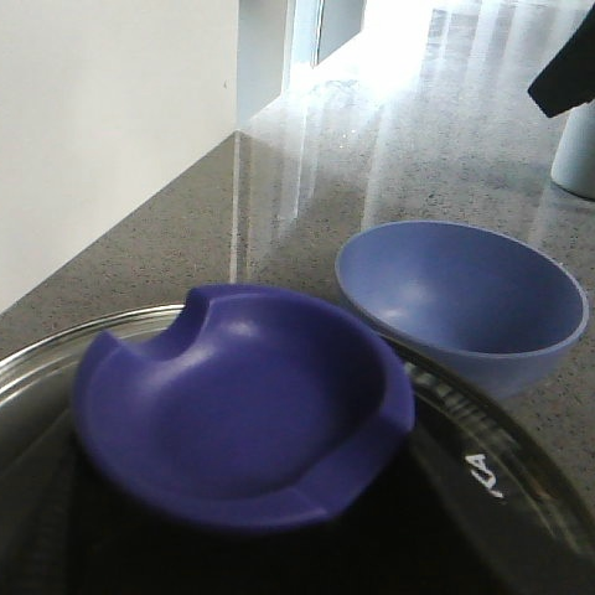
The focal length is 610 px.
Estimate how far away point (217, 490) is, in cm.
10.8
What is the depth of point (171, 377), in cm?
12.5
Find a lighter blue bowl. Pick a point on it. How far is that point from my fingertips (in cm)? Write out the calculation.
Where the fingertips would meet: pixel (239, 446), depth ≈ 11.6 cm
Lighter blue bowl: pixel (470, 296), depth ≈ 44.6 cm
Ahead = object depth − fingertip depth = 44.6 − 11.6 = 33.0 cm
Right of the fingertips ≈ 16.7 cm
Down from the fingertips ≈ -1.6 cm
Distance = √(ahead² + right² + down²) = √(33.0² + 16.7² + (-1.6)²) = 37.0 cm
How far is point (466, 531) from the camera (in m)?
0.09
